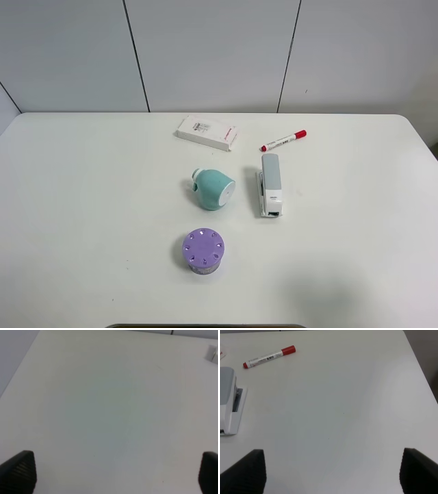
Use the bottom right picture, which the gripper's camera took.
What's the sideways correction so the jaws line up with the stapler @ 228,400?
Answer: Left 19.3 centimeters.
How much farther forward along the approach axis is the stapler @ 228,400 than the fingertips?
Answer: 29.7 centimeters.
